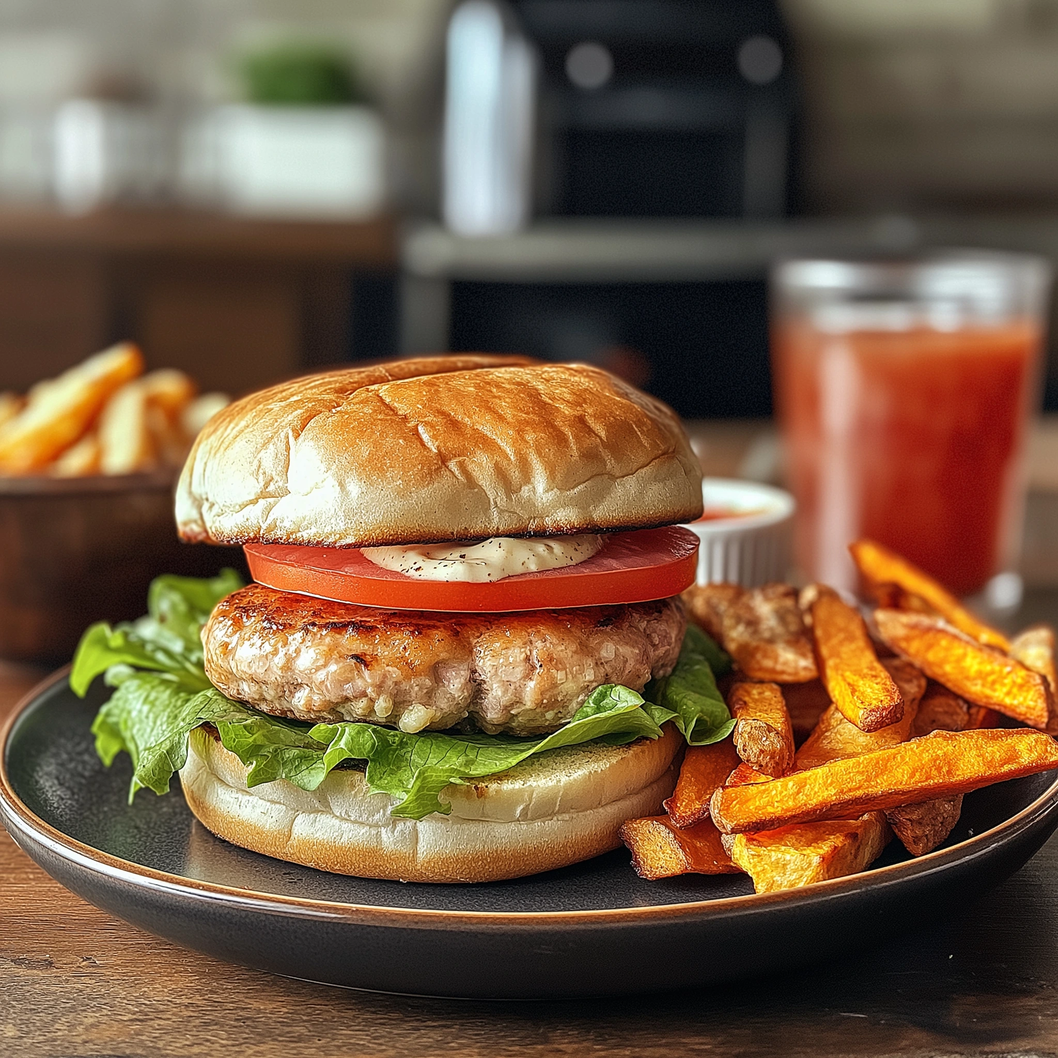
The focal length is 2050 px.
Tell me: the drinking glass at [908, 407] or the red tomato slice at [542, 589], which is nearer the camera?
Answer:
The red tomato slice.
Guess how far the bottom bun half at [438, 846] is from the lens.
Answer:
15.9 in.
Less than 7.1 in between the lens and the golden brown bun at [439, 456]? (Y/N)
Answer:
N.
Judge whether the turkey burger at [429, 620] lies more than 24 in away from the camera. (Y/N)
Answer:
N.
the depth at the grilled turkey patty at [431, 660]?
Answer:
16.2 in.
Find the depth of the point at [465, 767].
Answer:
16.0 in.
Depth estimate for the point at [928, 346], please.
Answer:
26.9 in.
